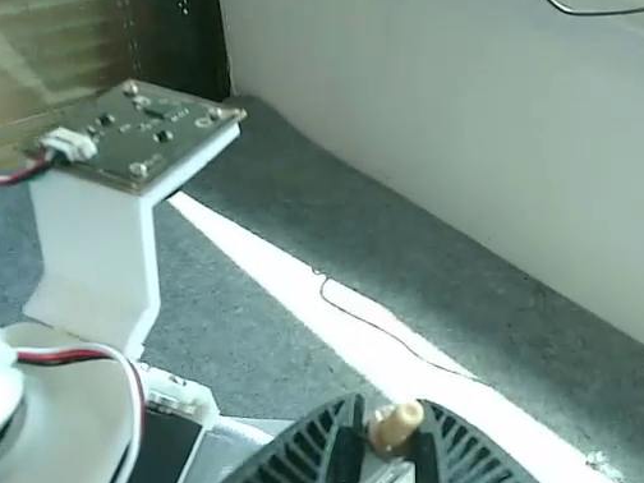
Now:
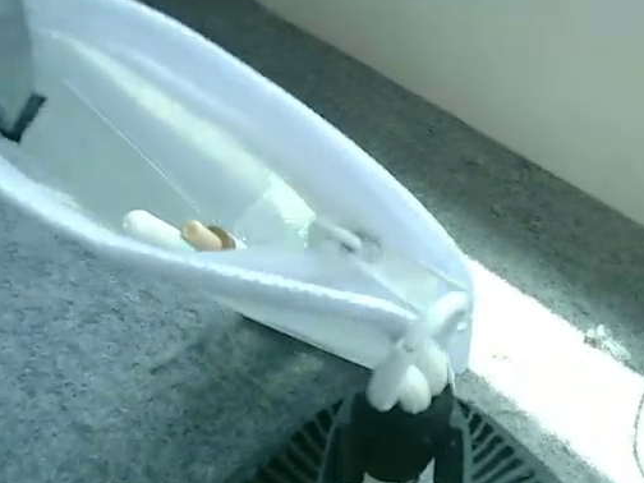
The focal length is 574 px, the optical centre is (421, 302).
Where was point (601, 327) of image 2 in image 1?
[600, 453]
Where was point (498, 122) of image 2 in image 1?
[516, 252]
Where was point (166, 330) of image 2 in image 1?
hidden
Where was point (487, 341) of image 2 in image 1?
hidden
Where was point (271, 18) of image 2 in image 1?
[322, 156]
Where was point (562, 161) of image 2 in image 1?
[571, 287]
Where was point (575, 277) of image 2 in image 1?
[581, 402]
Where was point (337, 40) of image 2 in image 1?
[378, 176]
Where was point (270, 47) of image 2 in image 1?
[323, 188]
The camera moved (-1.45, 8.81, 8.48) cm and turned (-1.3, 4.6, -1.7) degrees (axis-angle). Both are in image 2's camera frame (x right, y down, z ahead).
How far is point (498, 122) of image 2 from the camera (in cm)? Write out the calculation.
In image 1: (516, 252)
Lens distortion: small
Corrected for the turn = (516, 252) rotated by (1.3, -4.6, 1.7) degrees = (471, 242)
Shift in y = 242 - 122 = 120 px
Pixels from centre = 242 - 302 = -60 px
Depth = (focal length * move down - pixels from centre * move ahead) / shift = (574 * 8.81 - (-60) * 8.48) / 120 = (5056.94 - (-508.8)) / 120 = 5565.74 / 120 = 46.4 cm
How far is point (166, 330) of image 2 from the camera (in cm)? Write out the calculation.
In image 1: hidden, so can't triangulate
Depth by eye ≈ 29.8 cm
